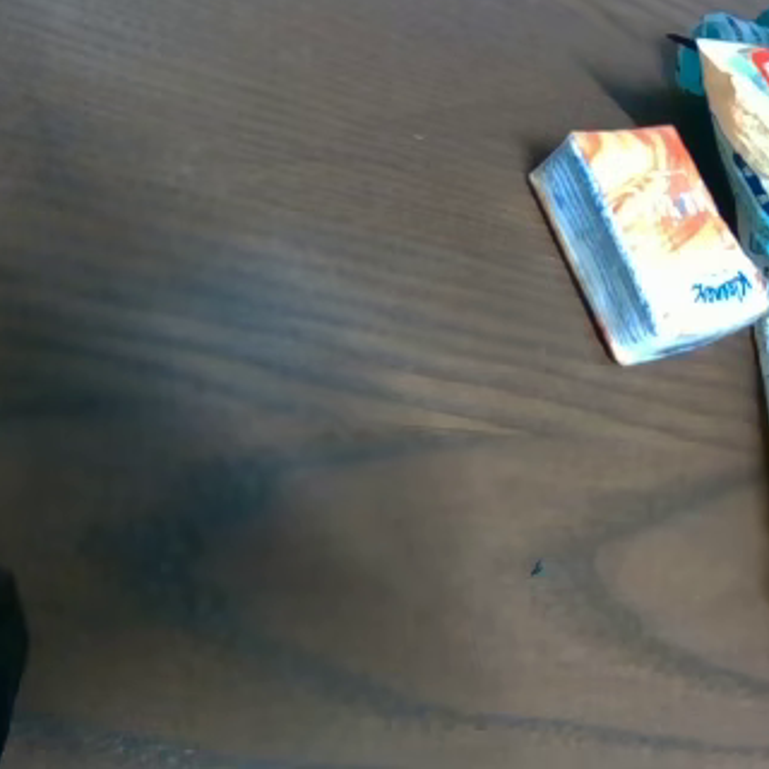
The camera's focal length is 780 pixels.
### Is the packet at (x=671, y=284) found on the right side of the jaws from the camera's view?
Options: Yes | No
Yes

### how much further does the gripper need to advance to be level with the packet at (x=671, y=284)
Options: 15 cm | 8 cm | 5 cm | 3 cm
15 cm

